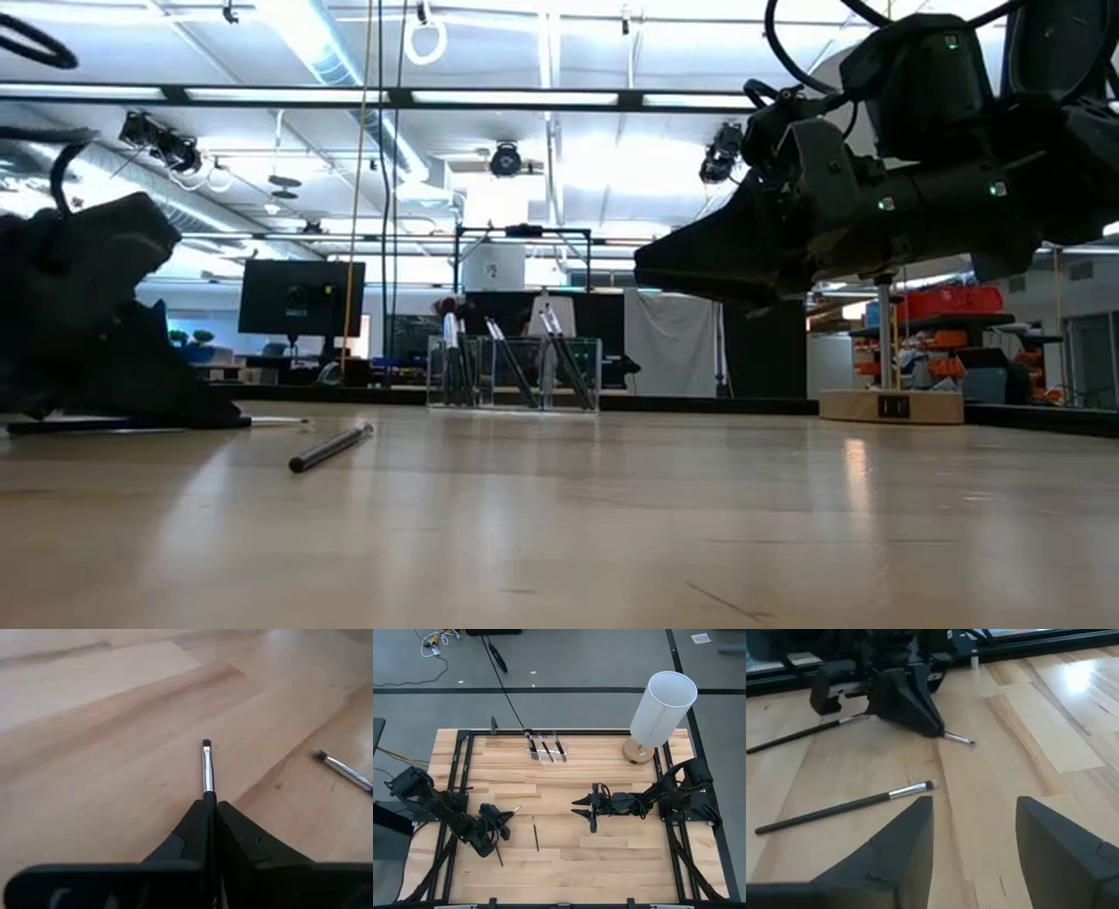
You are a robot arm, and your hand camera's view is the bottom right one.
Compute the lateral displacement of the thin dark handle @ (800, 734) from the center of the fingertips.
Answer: 17.4 cm to the left
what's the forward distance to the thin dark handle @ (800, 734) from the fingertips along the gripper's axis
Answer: 28.3 cm
